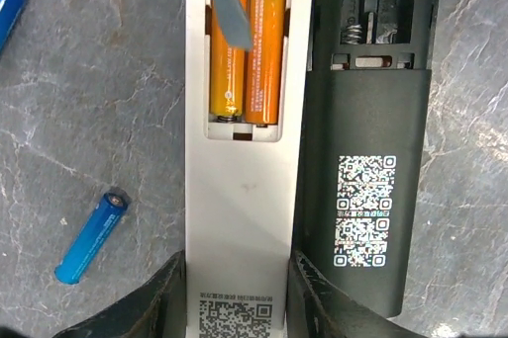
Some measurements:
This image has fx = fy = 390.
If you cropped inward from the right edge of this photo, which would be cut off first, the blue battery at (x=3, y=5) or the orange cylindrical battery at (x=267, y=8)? the orange cylindrical battery
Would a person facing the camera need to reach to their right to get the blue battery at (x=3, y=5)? yes
